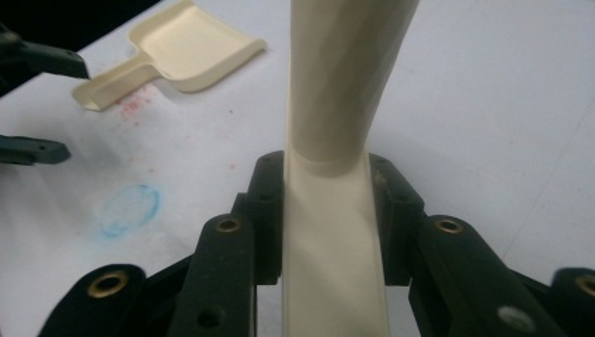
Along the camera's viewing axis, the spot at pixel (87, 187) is 25.6 cm out.
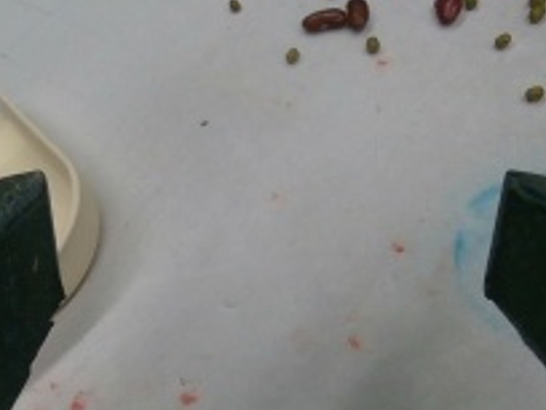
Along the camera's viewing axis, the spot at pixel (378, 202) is 16.7 cm out.
